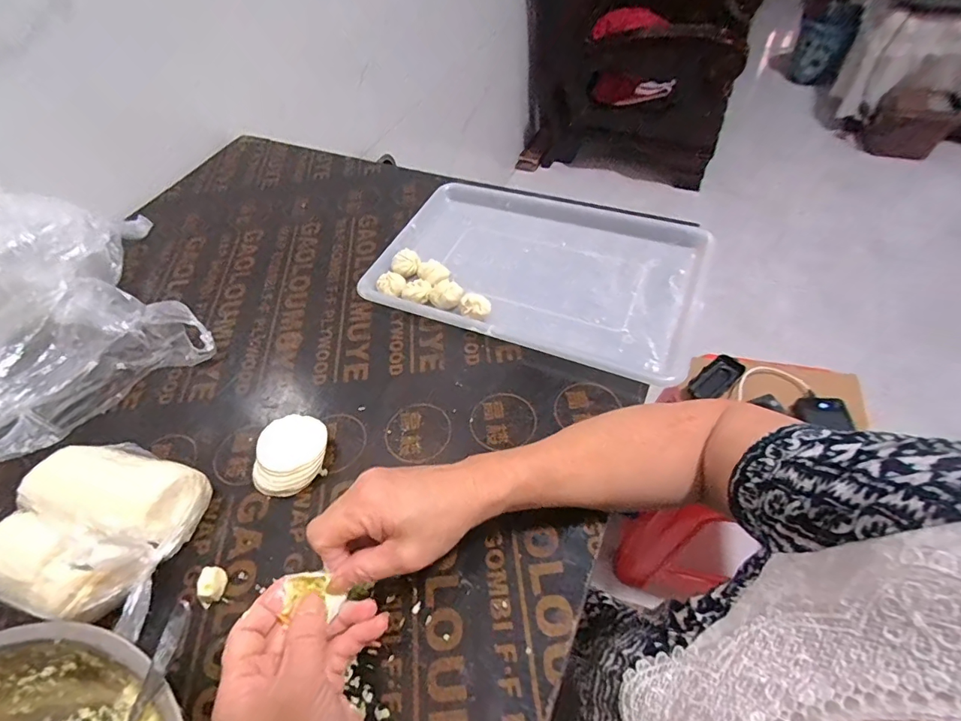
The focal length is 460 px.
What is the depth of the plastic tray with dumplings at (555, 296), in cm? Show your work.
Edges: (363, 274), (684, 338)
Physical span ≈ 39.5 cm
Span in pixels = √((684 - 363)² + (338 - 274)²) = 327 px
Depth = focal length · physical span / span in pixels = 460 · 39.5 / 327 = 55.6 cm
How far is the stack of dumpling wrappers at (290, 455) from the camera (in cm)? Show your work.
Edges: (289, 414), (289, 496)
Physical span ≈ 7.6 cm
Span in pixels = 496 - 414 = 82 px
Depth = focal length · physical span / span in pixels = 460 · 7.6 / 82 = 42.6 cm
